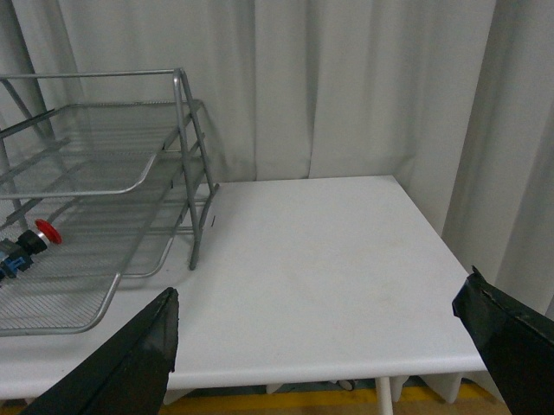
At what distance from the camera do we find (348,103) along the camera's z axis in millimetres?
673

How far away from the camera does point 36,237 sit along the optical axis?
397 mm

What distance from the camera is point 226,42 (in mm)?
613

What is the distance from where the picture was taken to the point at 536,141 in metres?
0.634

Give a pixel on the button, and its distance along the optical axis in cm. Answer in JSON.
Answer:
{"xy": [27, 244], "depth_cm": 39.0}

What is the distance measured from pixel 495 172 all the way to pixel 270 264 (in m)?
0.524

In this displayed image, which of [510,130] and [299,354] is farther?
[510,130]

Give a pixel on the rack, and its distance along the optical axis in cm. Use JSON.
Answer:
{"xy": [187, 165], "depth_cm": 50.3}

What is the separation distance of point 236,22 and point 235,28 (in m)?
0.010

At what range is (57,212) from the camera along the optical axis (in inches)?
23.11

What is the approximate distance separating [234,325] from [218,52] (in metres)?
0.469

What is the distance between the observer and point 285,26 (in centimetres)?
59.5

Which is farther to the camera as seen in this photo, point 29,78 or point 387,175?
point 387,175

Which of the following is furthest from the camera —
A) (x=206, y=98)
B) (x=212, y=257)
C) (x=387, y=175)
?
(x=387, y=175)

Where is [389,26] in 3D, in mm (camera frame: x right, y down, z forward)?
(199, -329, 605)

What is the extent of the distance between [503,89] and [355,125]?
0.285 metres

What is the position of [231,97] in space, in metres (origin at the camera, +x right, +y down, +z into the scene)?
(-0.089, -0.222, 0.666)

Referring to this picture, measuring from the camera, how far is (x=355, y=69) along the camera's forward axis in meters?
0.638

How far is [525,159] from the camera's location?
2.160ft
